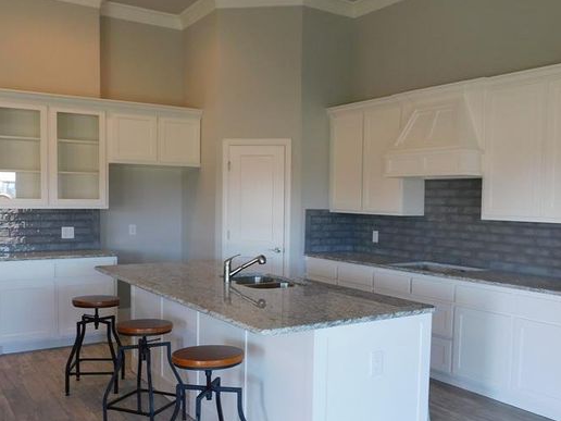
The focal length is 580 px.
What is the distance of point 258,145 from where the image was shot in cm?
595

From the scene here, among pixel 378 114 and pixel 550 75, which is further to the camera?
pixel 378 114

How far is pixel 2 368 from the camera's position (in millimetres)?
4887

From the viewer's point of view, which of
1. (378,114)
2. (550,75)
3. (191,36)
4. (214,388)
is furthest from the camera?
(191,36)

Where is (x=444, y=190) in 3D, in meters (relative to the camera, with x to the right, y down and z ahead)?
(1.48, -0.18, 5.15)

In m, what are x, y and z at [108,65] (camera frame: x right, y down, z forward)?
(-1.85, -1.56, 6.43)

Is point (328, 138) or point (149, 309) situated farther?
point (328, 138)

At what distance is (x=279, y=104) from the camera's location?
5.90 metres

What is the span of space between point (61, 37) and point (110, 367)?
3.26 metres

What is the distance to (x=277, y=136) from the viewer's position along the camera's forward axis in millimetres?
5902

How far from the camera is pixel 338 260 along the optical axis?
18.0 feet

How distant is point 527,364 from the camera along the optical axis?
12.5 ft

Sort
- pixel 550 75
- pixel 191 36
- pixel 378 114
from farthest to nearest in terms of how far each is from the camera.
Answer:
pixel 191 36
pixel 378 114
pixel 550 75

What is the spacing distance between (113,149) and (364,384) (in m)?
4.05

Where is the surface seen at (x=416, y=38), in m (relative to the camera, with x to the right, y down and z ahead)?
(1.28, -1.60, 5.42)

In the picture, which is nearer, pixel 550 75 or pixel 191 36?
pixel 550 75

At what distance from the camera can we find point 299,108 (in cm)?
586

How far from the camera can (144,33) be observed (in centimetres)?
661

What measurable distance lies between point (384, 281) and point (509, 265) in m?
1.03

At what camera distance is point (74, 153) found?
19.4 feet

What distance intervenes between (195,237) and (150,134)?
121cm

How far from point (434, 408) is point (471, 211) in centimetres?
176

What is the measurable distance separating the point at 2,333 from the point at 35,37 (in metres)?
2.81
